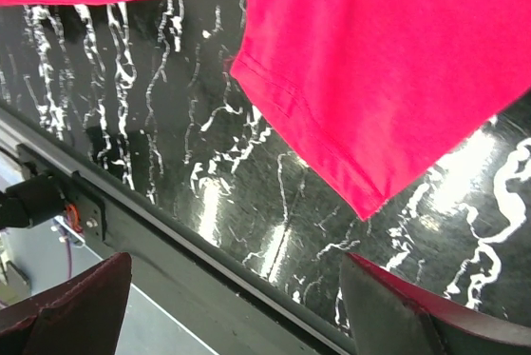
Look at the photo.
- Please check if the fingers are aligned to the red cloth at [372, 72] within 1.9 inches. Write 1 for yes and 0 for no.
- 0
- Along the tool's pointing axis, how far past the tip is the red cloth? Reply in plain English.
- Only counting the approach direction, the red cloth is forward of the fingertip plane by 4.9 inches.
